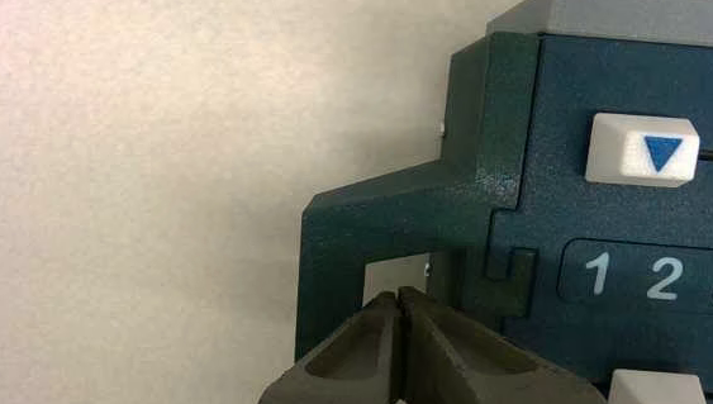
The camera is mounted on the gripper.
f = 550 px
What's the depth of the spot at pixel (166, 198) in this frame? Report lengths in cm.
21.0 cm

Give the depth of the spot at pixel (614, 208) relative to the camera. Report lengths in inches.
4.8 in

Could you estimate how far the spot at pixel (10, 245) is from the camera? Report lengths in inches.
8.5 in

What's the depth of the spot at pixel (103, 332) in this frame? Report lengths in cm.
22.4 cm

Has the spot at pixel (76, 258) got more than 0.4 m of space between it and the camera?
no

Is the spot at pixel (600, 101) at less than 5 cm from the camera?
no

